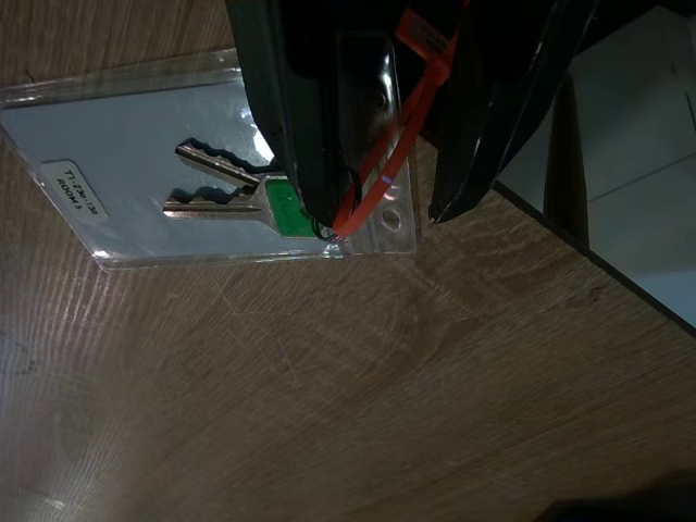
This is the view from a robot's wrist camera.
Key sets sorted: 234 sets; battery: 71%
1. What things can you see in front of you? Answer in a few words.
Keys, red-orange zip tie, clear plastic sleeve, wooden surface, black gripper fingers
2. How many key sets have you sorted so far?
I have sorted 234 key sets so far.
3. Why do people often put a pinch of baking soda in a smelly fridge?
Baking soda helps absorb and neutralise unpleasant odours.
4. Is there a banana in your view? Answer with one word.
No
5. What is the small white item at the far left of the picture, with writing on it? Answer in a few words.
A label with printed text
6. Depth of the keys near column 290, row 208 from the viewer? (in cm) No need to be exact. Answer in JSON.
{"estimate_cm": 13}
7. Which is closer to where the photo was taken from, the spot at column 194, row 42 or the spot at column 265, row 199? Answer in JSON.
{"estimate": "spot at column 194, row 42"}
